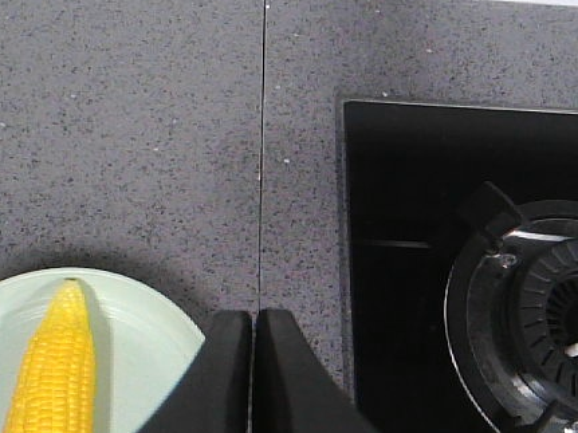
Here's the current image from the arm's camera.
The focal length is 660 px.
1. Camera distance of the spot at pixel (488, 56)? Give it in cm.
52.1
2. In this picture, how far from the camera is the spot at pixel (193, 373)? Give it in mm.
92
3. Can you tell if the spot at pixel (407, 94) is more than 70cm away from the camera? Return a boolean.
False
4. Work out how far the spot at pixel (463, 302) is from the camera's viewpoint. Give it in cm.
43.2
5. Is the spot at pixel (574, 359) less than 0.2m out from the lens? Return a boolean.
False
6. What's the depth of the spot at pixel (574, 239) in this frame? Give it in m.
0.438
